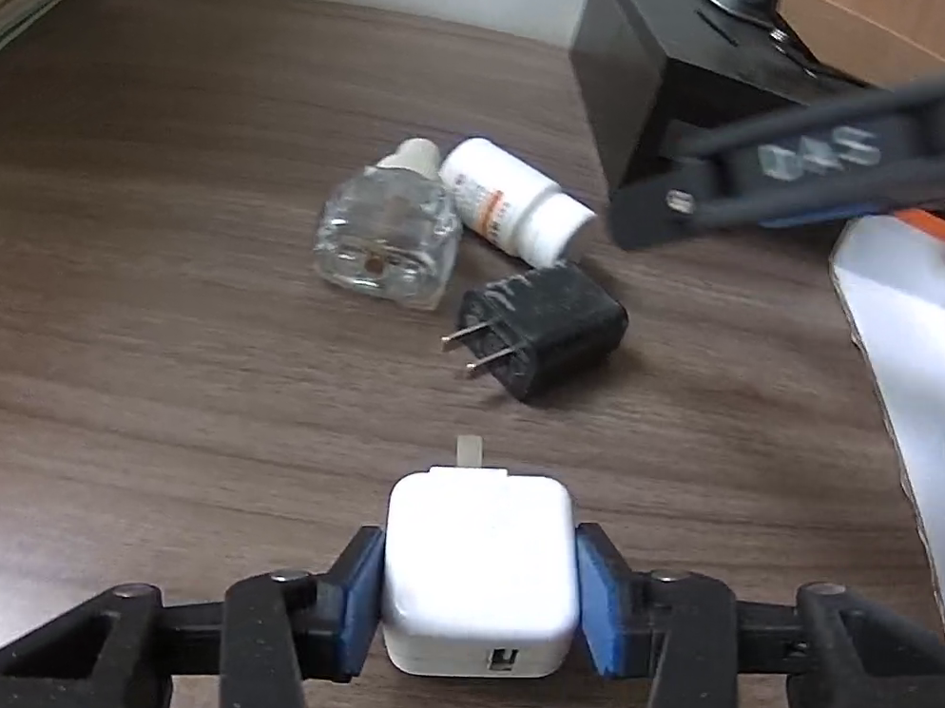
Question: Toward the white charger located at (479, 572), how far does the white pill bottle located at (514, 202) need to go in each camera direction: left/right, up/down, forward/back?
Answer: 1.2 cm left, then 10.2 cm down, then 11.3 cm back

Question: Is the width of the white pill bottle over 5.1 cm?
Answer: no

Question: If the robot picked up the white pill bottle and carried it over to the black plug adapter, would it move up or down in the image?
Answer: down

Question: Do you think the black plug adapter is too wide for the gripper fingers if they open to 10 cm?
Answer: no

